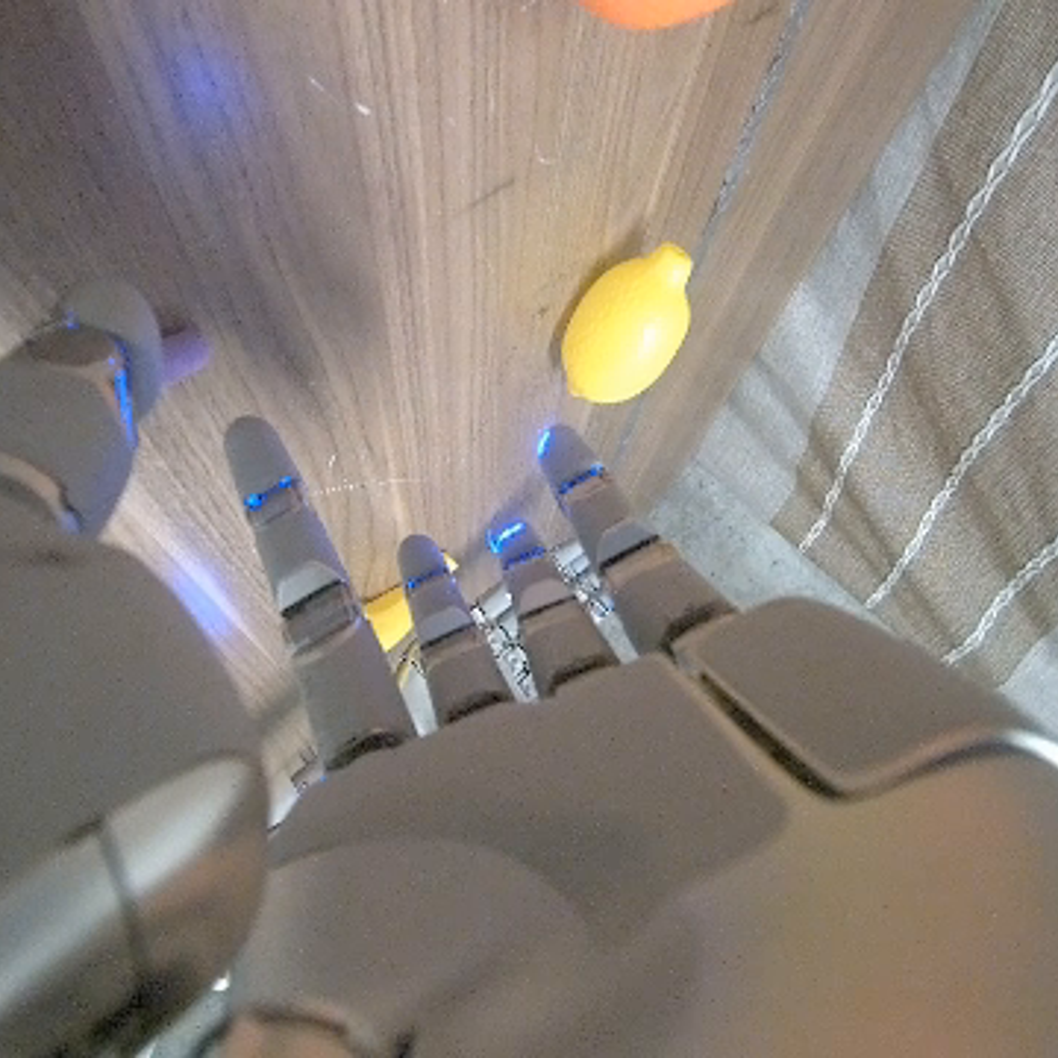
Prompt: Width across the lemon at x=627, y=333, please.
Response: 5.2 centimeters.

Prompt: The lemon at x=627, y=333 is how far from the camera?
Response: 32.0 centimeters.

